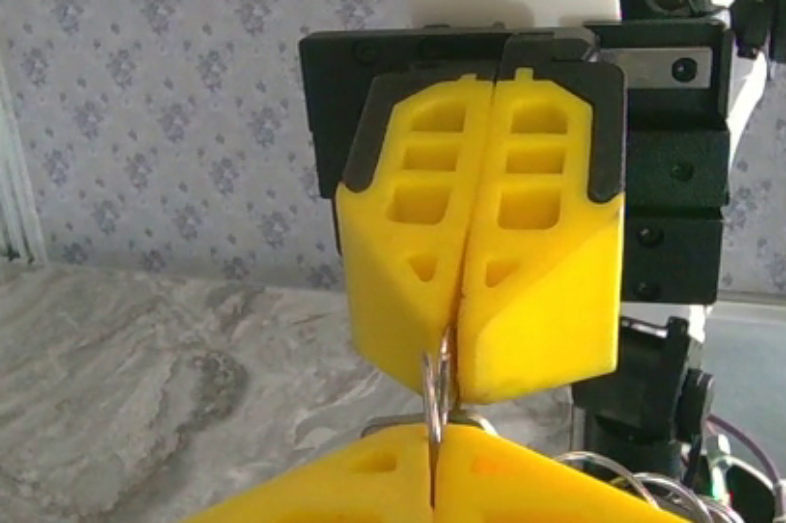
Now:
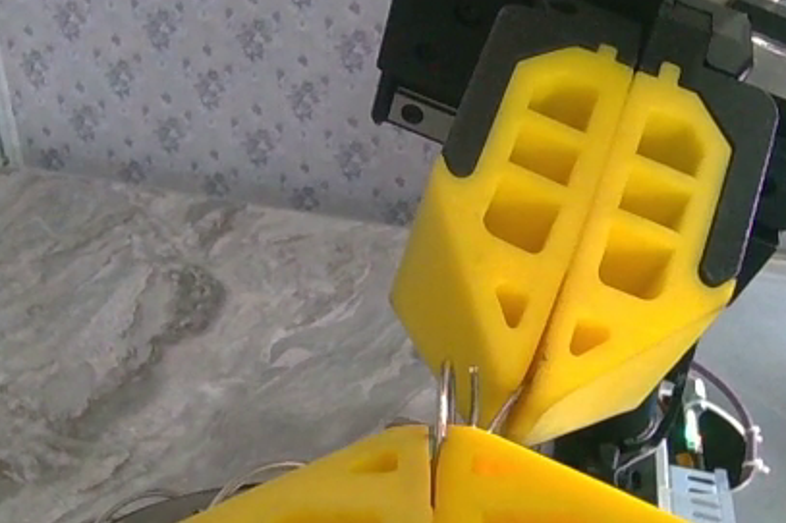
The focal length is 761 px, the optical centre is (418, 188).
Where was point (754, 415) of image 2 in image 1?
[781, 469]
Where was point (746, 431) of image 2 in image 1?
[774, 485]
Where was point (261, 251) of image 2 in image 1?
[282, 332]
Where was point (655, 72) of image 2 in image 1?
moved
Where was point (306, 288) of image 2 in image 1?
[327, 366]
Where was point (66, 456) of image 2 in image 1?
out of view
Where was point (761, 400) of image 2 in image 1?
out of view
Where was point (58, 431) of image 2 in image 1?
out of view
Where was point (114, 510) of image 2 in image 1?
out of view
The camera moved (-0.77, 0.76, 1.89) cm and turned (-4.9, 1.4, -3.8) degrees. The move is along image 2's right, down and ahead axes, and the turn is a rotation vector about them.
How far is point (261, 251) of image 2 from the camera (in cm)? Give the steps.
In image 1: (282, 332)
Lens distortion: small
Without the rotation = (282, 332) rotated by (4.9, -1.4, 3.8) degrees = (257, 256)
Disparity in y = 256 - 251 = 5 px, too small to triangulate
Depth ~ 75.1 cm
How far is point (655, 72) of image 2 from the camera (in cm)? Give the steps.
In image 1: it moved, so can't triangulate
Depth ~ 13.5 cm
